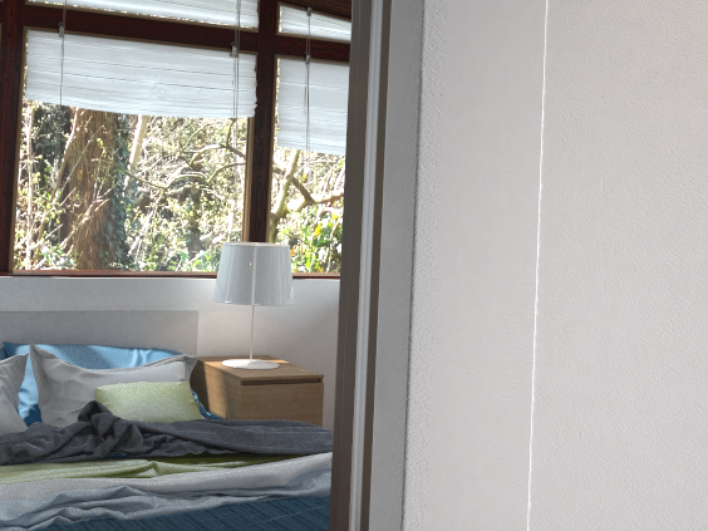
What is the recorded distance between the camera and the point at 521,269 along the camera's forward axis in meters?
1.19

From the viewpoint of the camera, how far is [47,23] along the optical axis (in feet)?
17.0

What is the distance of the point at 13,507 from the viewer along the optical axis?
340 cm

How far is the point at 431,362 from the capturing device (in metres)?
1.34

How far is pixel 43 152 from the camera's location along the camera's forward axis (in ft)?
17.2

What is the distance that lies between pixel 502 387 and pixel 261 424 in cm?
328

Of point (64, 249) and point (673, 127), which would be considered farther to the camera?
point (64, 249)

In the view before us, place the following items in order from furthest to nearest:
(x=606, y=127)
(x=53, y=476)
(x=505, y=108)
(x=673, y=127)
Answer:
1. (x=53, y=476)
2. (x=505, y=108)
3. (x=606, y=127)
4. (x=673, y=127)

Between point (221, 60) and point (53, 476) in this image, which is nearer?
point (53, 476)

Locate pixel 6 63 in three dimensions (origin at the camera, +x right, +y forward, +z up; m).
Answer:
(-1.67, 5.10, 0.97)

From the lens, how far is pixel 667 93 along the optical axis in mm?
1011

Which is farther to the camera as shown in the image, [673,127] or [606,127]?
[606,127]

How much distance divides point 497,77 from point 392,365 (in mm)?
375

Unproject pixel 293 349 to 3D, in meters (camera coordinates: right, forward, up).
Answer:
(-0.33, 5.86, -0.44)

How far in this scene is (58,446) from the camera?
3.94 meters

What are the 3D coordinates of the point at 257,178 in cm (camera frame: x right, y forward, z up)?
(-51, 583, 46)

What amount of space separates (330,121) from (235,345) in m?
1.33

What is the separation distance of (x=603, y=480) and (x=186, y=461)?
3111mm

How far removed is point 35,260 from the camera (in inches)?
207

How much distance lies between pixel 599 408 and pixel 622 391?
36 mm

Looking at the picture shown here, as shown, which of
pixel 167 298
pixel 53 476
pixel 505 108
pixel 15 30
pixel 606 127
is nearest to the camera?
pixel 606 127

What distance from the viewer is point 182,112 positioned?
5548mm

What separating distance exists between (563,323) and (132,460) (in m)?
3.07
